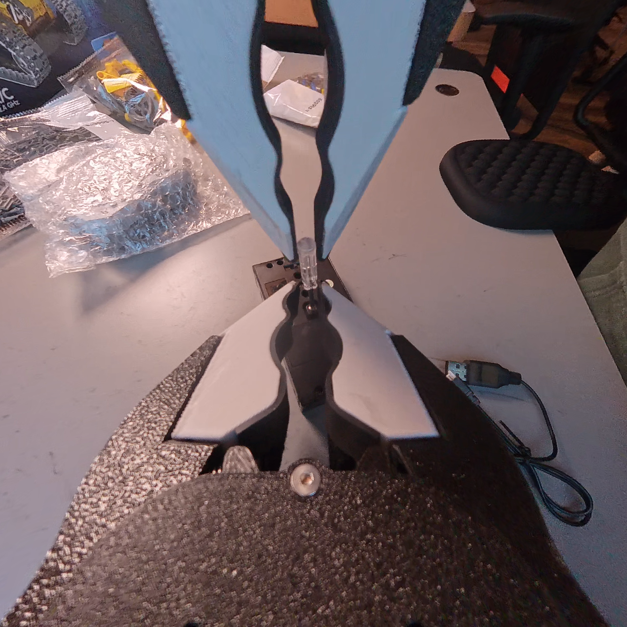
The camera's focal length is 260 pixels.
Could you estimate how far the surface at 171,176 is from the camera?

Maybe 22 cm.

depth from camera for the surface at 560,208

Looks like 25 cm.

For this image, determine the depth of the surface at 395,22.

Roughly 6 cm from the viewpoint.

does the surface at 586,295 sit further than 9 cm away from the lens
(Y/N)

Y

